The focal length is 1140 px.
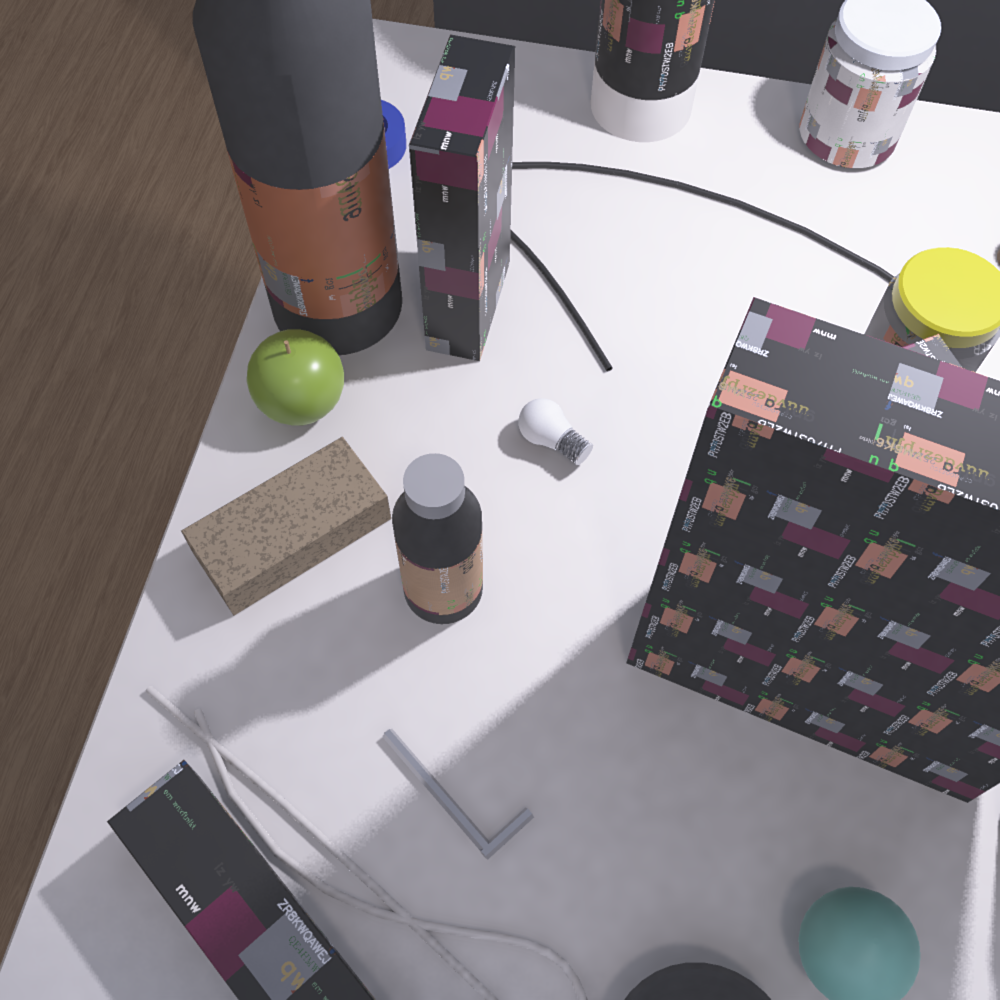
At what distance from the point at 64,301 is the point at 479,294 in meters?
1.198

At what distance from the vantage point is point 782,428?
405mm

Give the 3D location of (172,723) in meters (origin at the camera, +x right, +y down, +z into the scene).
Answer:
(-0.182, 0.124, 0.634)

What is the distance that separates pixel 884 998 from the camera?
532 millimetres

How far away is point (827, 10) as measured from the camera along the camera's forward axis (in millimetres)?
1109

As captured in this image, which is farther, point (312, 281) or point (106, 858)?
point (312, 281)

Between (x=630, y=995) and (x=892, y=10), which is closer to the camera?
(x=630, y=995)

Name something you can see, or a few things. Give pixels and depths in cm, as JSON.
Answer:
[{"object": "box", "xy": [288, 525], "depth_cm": 65.6}]

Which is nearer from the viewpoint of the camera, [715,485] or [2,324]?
[715,485]

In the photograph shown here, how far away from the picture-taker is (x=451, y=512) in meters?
0.560

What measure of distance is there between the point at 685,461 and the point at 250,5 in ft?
1.186

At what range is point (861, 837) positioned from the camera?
609 mm

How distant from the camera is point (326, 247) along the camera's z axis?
65.5 cm

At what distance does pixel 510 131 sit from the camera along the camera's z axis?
669 mm

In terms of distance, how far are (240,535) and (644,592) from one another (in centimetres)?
23.7

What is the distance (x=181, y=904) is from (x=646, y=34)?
0.599 metres

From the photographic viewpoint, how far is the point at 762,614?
529mm

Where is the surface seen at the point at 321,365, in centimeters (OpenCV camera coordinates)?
(-10.8, -8.1, 68.7)
